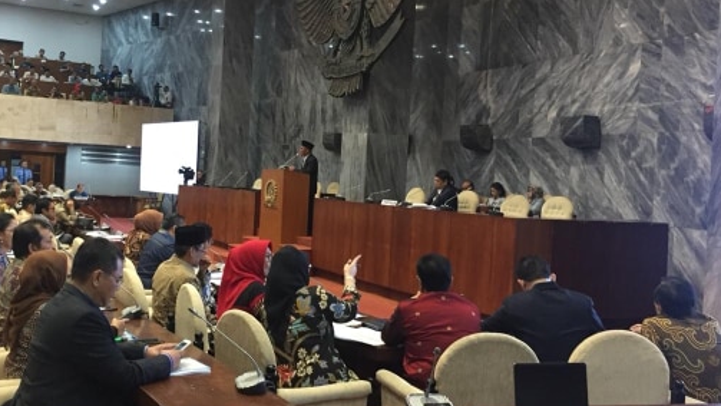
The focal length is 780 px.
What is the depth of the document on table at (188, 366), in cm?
299.2
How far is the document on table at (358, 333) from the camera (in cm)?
412.5
